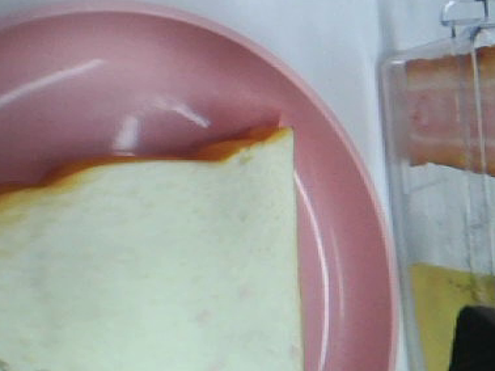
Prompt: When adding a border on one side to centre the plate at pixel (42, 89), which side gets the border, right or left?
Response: left

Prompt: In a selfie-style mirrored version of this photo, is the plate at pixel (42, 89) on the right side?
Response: yes

